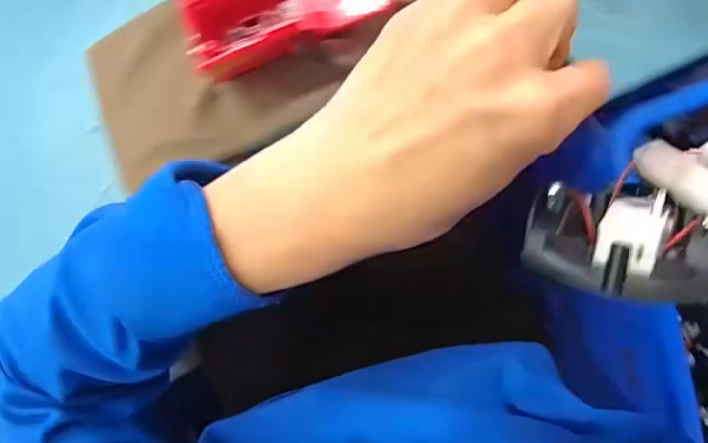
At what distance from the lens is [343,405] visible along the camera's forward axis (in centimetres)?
34.9

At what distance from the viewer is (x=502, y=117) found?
0.14 meters

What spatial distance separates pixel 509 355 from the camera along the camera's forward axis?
38.0cm

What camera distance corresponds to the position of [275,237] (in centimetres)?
16.6

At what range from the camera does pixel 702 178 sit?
0.531 ft

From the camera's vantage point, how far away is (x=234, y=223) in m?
0.17

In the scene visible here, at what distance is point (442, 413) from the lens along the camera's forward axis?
1.003ft

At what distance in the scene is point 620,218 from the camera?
0.17 meters

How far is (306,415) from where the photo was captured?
13.52 inches
